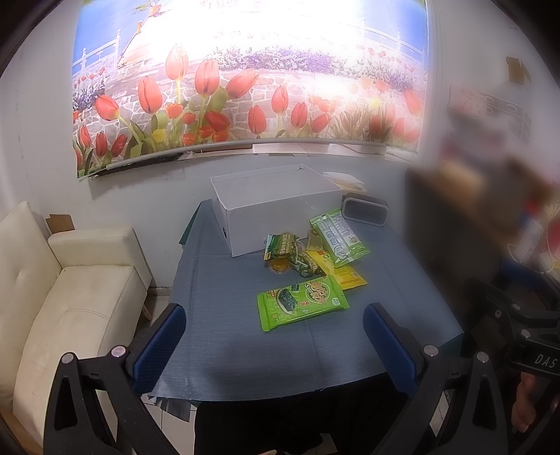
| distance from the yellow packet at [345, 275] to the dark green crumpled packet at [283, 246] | 13.6 cm. |
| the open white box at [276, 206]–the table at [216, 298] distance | 21.8 cm. |
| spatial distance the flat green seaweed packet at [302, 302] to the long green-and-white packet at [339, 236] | 17.6 cm. |
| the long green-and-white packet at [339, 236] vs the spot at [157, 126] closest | The long green-and-white packet at [339, 236]. |
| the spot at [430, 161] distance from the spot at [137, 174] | 127.0 cm. |
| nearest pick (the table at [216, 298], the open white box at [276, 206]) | The table. |
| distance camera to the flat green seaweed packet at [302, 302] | 35.4 cm. |
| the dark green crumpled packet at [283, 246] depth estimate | 42.1 cm. |
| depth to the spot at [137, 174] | 67.9 cm. |
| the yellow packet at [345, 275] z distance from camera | 41.0 cm. |
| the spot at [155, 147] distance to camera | 59.4 cm. |
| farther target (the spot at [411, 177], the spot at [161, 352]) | The spot at [411, 177]. |
